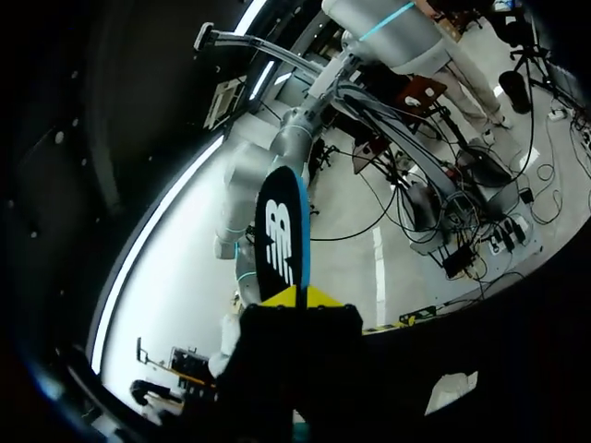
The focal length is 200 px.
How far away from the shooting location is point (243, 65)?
138.48 inches

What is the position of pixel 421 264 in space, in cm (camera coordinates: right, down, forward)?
(86.5, 33.3, 115.6)

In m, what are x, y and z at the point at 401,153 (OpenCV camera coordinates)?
(1.130, -0.709, 1.870)

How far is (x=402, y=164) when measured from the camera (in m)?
1.839

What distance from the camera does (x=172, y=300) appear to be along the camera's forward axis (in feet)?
7.546

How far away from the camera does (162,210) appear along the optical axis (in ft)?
9.062

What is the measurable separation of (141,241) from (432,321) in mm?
3386

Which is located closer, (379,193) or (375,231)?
(375,231)

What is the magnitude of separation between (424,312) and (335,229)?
1.764 metres

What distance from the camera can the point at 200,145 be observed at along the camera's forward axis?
143.06 inches

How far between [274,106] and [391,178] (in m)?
6.494

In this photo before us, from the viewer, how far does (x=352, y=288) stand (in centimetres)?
179.0

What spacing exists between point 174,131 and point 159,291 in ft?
9.487

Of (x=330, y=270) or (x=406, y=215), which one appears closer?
(x=406, y=215)

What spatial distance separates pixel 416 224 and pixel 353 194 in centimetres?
173.4

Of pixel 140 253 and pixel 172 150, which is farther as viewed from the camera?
pixel 172 150

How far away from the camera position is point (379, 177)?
2262 mm

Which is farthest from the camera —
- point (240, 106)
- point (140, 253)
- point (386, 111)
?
point (240, 106)

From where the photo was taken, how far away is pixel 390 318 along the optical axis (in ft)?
4.000

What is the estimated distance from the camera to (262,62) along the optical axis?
4.015 meters

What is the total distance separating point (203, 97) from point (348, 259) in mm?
4013

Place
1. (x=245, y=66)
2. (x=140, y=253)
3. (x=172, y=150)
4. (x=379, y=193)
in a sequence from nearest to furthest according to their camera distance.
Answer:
1. (x=379, y=193)
2. (x=140, y=253)
3. (x=172, y=150)
4. (x=245, y=66)

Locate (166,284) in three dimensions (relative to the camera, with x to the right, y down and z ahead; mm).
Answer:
(-2066, 1047, 2376)
